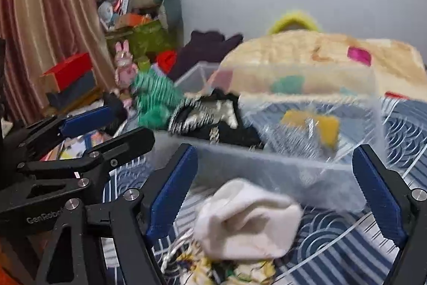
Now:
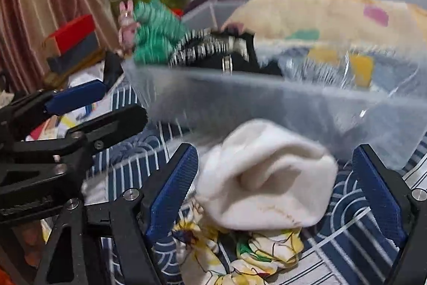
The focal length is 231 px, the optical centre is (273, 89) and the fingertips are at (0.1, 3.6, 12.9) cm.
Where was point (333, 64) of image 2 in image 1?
[302, 128]
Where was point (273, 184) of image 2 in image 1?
[249, 227]
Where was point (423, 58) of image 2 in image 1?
[379, 119]
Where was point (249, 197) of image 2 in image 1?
[232, 236]
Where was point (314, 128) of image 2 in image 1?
[283, 183]
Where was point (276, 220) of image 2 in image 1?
[253, 253]
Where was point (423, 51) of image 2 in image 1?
[380, 111]
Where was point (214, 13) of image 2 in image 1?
[205, 75]
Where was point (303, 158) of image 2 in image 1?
[272, 208]
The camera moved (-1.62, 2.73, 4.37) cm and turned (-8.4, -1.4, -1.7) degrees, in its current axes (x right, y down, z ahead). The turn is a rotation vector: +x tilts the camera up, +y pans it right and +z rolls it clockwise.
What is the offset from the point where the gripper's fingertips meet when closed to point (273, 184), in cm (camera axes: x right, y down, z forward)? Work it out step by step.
Match in image 1: (249, 227)
Lens distortion: too large to triangulate
Estimated depth ≈ 11.7 cm
Right of the camera ≈ 0.0 cm
Down from the camera ≈ 5.1 cm
From the fingertips = (right, down, depth) - fingertips = (0.0, 5.1, 11.7) - (0.1, 3.6, 12.9) = (-0.1, 1.5, -1.2) cm
Between the fingers? maybe
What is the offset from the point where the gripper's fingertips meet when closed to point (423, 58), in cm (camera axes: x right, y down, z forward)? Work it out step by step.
Match in image 1: (379, 119)
Lens distortion: too large to triangulate
Estimated depth ≈ 15.2 cm
Right of the camera ≈ 11.8 cm
Down from the camera ≈ -2.4 cm
From the fingertips = (right, down, depth) - fingertips = (11.8, -2.4, 15.2) - (0.1, 3.6, 12.9) = (11.7, -6.0, 2.3) cm
Between the fingers? no
